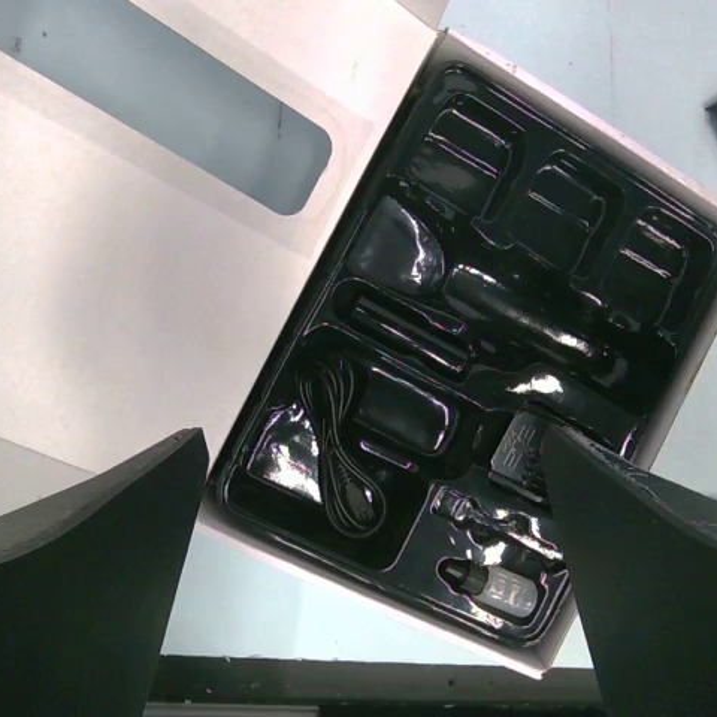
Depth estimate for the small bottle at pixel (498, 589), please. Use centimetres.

Approximately 31.4 centimetres.

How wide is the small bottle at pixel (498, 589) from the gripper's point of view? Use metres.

Best guess: 0.022 metres.

